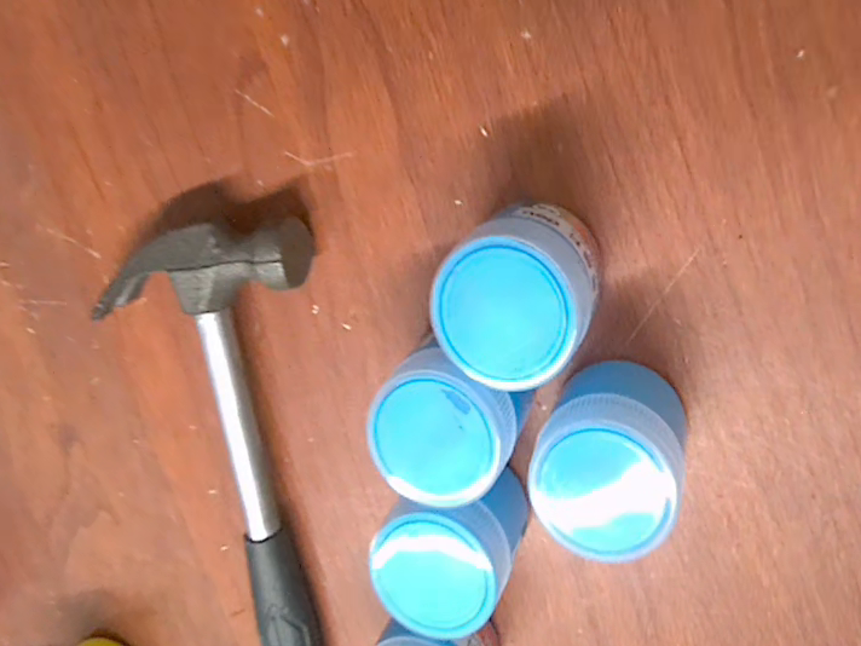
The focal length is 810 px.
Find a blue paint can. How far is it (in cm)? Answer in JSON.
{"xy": [611, 450], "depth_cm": 16.9}
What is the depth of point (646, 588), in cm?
21.5
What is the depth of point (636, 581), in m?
0.215
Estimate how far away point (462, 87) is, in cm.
18.9
